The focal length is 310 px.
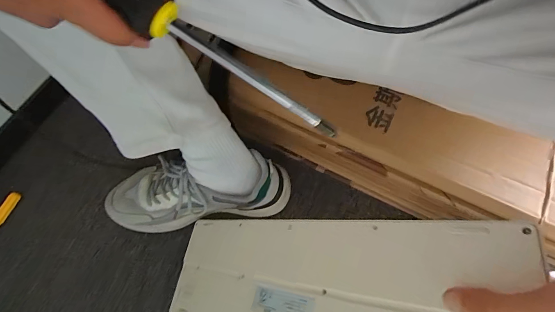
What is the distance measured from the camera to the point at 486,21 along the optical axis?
0.848 ft

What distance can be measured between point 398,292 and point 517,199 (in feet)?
0.757

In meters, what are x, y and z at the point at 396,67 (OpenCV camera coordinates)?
(0.121, -0.091, 0.316)

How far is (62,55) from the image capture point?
0.335 m

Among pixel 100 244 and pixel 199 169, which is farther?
pixel 100 244

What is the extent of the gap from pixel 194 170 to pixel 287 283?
0.182 meters

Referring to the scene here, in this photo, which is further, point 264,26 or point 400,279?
point 264,26

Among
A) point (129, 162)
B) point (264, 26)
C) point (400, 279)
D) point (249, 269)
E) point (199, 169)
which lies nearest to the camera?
point (400, 279)

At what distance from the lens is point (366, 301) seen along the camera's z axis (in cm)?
26.2

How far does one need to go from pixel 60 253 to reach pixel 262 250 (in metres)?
0.339

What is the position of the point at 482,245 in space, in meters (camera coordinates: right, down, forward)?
(0.144, 0.063, 0.226)

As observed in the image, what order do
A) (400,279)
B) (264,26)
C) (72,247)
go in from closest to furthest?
(400,279) < (264,26) < (72,247)

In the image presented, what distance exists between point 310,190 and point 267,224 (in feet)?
0.516

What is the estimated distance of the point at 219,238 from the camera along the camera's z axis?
1.420ft

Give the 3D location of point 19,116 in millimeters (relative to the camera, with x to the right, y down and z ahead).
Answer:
(-443, -68, 512)

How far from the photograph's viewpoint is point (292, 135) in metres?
0.471

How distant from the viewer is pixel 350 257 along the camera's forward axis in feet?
0.940

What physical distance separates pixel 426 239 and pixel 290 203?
0.874 feet

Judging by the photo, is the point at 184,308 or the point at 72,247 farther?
the point at 72,247

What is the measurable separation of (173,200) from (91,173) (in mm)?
207

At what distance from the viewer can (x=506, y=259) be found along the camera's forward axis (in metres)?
0.216

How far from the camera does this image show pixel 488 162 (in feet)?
1.291

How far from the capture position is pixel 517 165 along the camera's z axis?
0.383 m
